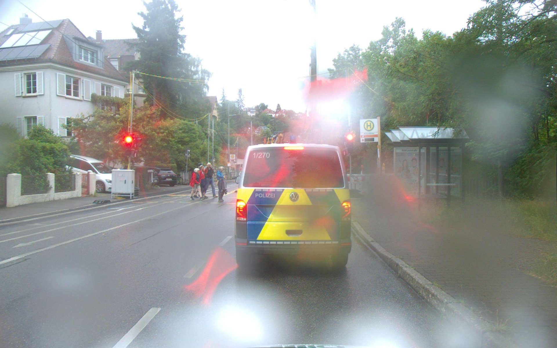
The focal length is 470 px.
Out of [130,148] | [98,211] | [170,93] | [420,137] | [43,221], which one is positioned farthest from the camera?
[170,93]

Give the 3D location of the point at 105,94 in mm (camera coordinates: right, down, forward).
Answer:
(-14937, -6199, 39440)

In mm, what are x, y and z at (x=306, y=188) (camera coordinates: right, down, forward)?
(356, 248, 7002)

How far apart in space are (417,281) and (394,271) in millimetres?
1167

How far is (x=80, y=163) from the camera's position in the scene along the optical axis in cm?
2666

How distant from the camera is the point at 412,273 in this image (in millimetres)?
6643

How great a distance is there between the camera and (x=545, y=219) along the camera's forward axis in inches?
447

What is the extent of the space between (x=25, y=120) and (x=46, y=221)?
24.5m

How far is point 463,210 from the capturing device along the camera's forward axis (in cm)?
1289

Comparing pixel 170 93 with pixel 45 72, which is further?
pixel 170 93

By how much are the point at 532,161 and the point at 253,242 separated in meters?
14.8

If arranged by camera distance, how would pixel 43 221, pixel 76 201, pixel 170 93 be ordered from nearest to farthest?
pixel 43 221 → pixel 76 201 → pixel 170 93

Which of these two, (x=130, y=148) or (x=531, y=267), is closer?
(x=531, y=267)

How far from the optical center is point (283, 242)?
6.98m

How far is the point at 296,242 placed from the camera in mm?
6987

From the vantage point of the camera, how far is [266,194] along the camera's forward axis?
7038 millimetres

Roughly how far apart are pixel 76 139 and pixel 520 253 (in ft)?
103

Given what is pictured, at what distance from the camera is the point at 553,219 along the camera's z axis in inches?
444

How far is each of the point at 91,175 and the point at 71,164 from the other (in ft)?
4.53

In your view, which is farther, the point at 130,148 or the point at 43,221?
the point at 130,148

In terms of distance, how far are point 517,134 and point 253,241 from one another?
17882 millimetres

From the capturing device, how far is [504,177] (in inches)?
774

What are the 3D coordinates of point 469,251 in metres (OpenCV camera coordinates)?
(3.32, 1.38, 8.37)
